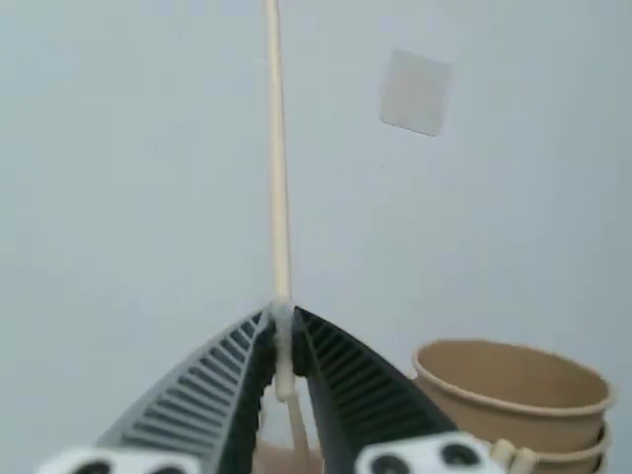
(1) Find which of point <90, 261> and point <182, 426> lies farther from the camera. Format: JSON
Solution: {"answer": "point <90, 261>"}
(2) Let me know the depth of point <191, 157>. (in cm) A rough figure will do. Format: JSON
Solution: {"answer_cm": 32}
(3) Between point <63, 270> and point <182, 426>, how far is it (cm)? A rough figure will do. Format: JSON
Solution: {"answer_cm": 27}
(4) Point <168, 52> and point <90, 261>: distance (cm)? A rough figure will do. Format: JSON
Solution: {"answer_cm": 15}
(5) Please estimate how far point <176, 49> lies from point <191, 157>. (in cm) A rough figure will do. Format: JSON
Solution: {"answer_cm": 7}
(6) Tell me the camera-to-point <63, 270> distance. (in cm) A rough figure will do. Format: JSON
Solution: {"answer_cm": 30}
